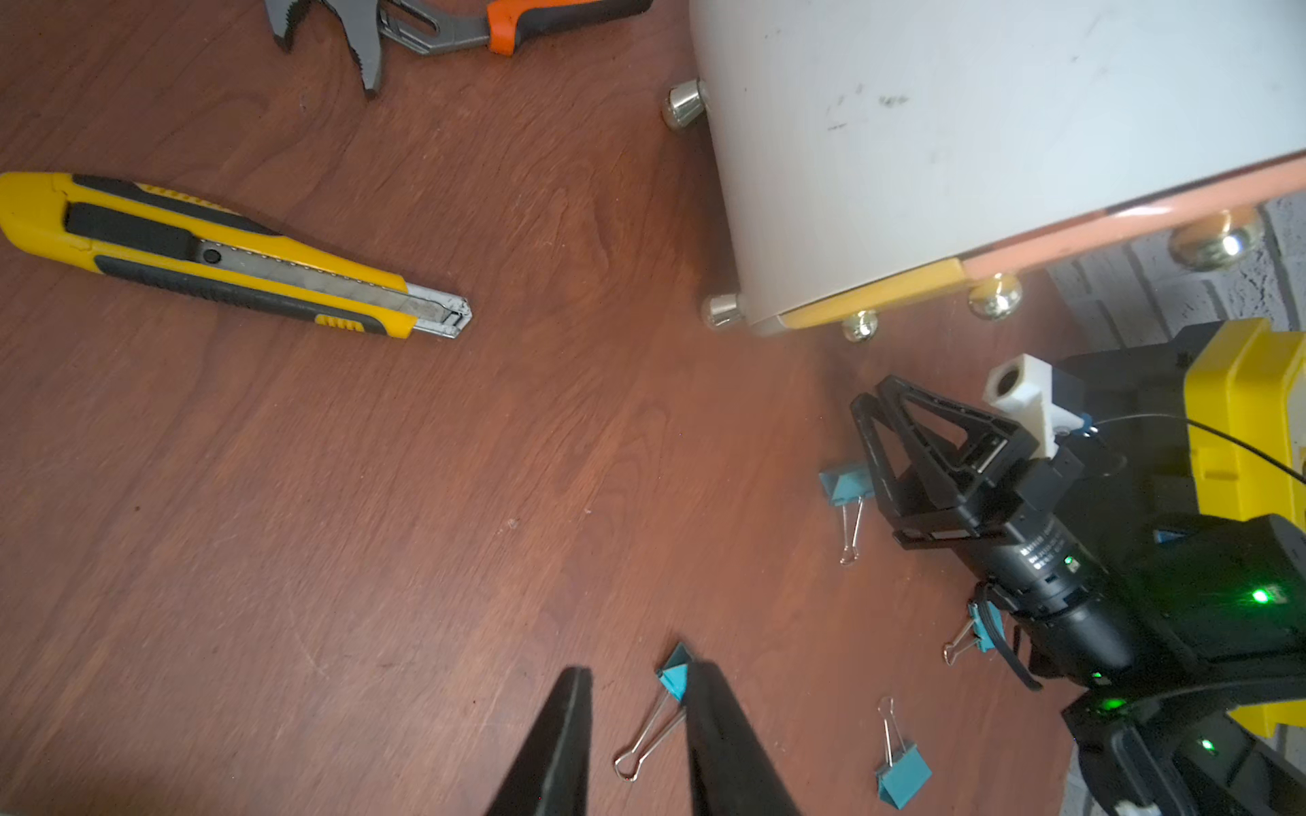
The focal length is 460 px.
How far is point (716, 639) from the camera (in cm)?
32.2
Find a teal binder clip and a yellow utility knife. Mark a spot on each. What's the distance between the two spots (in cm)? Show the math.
Teal binder clip: pixel (845, 483), depth ≈ 37.5 cm
Yellow utility knife: pixel (143, 233), depth ≈ 17.4 cm
Offset in the image plane ≈ 37.5 cm
Depth offset = 37.5 - 17.4 = 20.1 cm
Distance = √(offset in the image plane² + depth offset²) = √(37.5² + 20.1²) = 42.5 cm
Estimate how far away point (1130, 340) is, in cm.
60.9
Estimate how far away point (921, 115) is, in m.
0.138
